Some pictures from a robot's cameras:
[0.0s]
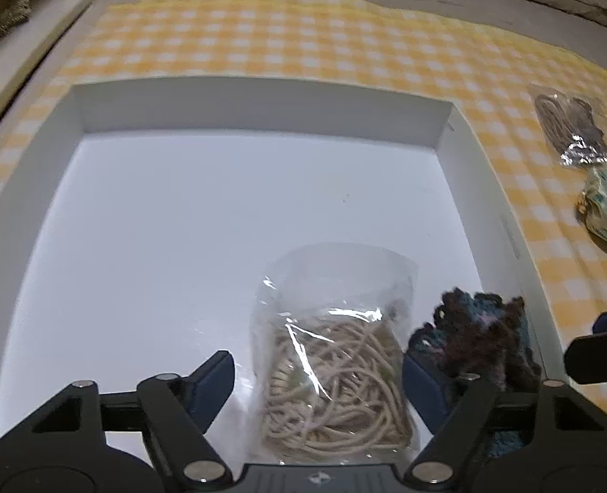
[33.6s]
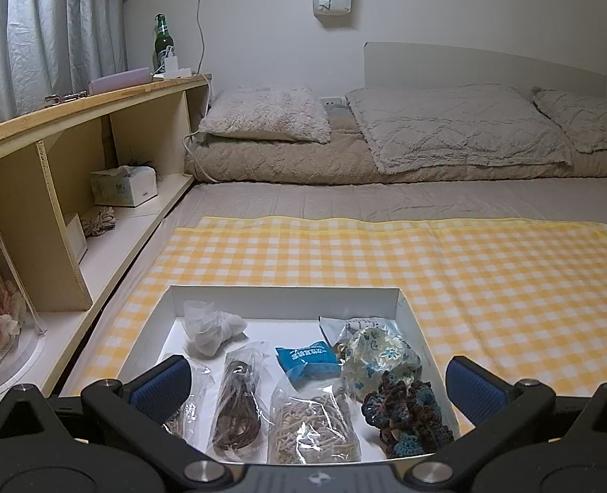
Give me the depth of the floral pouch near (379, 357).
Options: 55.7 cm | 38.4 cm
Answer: 38.4 cm
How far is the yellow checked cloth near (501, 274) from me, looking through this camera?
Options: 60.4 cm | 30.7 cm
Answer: 60.4 cm
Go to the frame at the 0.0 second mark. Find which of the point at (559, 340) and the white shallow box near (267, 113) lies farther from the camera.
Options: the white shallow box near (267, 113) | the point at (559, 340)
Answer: the white shallow box near (267, 113)
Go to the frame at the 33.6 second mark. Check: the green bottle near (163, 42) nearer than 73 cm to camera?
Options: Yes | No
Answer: No
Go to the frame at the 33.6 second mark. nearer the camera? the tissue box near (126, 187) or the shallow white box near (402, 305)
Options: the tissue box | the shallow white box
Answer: the shallow white box
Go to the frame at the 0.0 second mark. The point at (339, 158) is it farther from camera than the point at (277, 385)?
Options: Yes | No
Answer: Yes
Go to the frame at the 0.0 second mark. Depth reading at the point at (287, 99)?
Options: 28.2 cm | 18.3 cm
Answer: 28.2 cm
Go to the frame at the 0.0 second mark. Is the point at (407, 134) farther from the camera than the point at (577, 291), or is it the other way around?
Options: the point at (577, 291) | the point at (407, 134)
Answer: the point at (407, 134)
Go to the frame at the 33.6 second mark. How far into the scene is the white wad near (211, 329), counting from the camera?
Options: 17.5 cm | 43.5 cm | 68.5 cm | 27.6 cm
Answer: 43.5 cm
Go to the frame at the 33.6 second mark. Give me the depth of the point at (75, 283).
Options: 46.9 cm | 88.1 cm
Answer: 46.9 cm
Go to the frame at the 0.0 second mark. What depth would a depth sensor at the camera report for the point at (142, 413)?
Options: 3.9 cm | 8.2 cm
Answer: 8.2 cm
